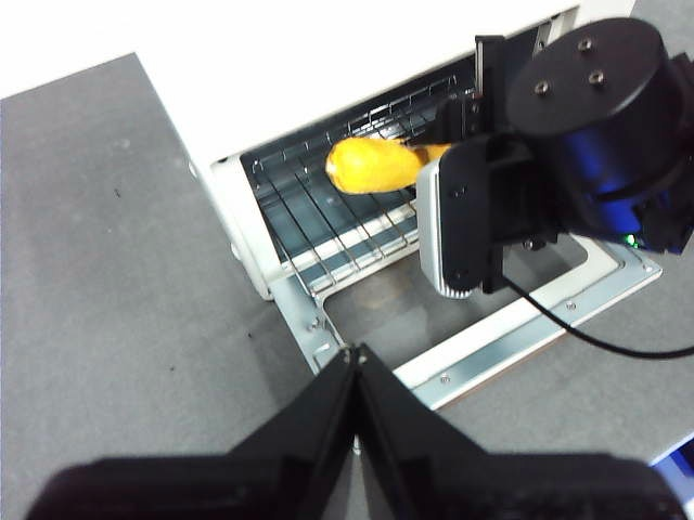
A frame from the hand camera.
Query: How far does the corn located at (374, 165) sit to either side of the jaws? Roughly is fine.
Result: Looks like 1 cm right.
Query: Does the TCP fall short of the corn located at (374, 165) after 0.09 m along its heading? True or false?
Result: True.
